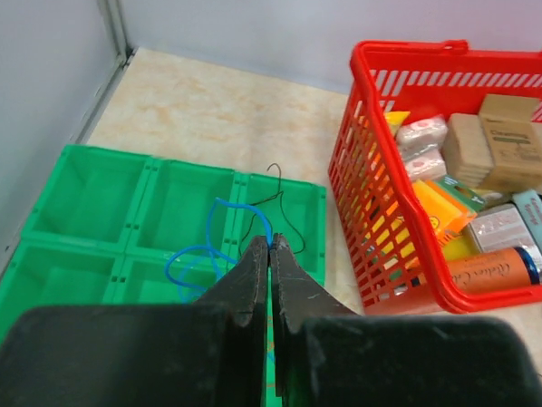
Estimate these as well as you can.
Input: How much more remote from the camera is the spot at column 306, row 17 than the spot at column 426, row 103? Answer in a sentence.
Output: The difference in camera distance, the spot at column 306, row 17 minus the spot at column 426, row 103, is 108 mm.
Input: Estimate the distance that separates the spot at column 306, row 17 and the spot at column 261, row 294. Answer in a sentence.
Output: The segment joining the spot at column 306, row 17 and the spot at column 261, row 294 has a length of 635 mm.
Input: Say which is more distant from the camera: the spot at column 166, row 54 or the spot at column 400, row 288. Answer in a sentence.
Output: Of the spot at column 166, row 54 and the spot at column 400, row 288, the more distant from the viewpoint is the spot at column 166, row 54.
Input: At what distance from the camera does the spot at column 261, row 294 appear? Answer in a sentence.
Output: Looking through the camera, the spot at column 261, row 294 is about 86 mm away.
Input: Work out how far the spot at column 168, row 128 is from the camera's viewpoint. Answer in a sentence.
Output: From the lens, the spot at column 168, row 128 is about 610 mm away.
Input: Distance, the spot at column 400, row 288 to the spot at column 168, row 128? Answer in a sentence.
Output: distance from the spot at column 400, row 288 to the spot at column 168, row 128 is roughly 449 mm
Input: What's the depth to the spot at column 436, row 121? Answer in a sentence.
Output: Measured from the camera, the spot at column 436, row 121 is 527 mm away.
